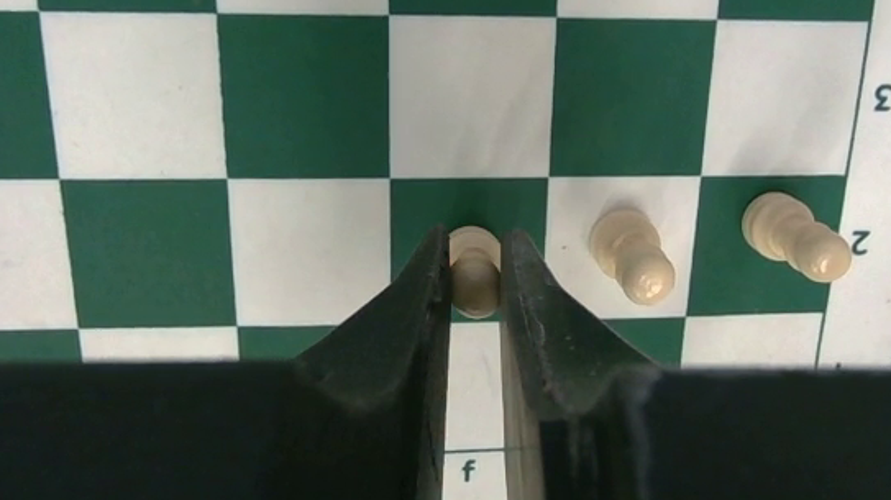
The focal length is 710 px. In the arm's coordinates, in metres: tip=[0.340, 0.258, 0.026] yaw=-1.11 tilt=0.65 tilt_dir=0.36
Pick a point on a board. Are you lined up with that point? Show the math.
Board: at (237, 15)
Spot straight below the gripper: (478, 245)
Gap right in the picture ≈ -0.051 m
Gap up in the picture ≈ 0.048 m
Picture right, in the arm's axes = (cos(yaw), sin(yaw)) = (cos(-1.11), sin(-1.11)) = (0.445, -0.896)
Picture up, in the arm's axes = (-sin(yaw), cos(yaw)) = (0.896, 0.445)
Move = gap right × picture right + gap up × picture up = -0.051 × (0.445, -0.896) + 0.048 × (0.896, 0.445) = (0.020, 0.067) m
Goal = tip + move = (0.340, 0.258) + (0.020, 0.067) = (0.360, 0.325) m
Distance to move = √(0.020² + 0.067²) = 0.070 m
Lined up (within 0.02 m)? 0.070 ≥ 0.02, so no
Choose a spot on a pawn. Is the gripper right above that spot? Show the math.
Pawn: at (791, 240)
Spot straight below the gripper: (478, 245)
Gap right in the picture ≈ 0.070 m
Gap up in the picture ≈ -0.001 m
Picture right, in the arm's axes = (cos(yaw), sin(yaw)) = (cos(-1.11), sin(-1.11)) = (0.445, -0.896)
Picture up, in the arm's axes = (-sin(yaw), cos(yaw)) = (0.896, 0.445)
Move = gap right × picture right + gap up × picture up = 0.070 × (0.445, -0.896) + (-0.001) × (0.896, 0.445) = (0.030, -0.063) m
Goal = tip + move = (0.340, 0.258) + (0.030, -0.063) = (0.370, 0.195) m
Distance to move = √(0.030² + (-0.063)²) = 0.070 m
Lined up (within 0.02 m)? 0.070 ≥ 0.02, so no
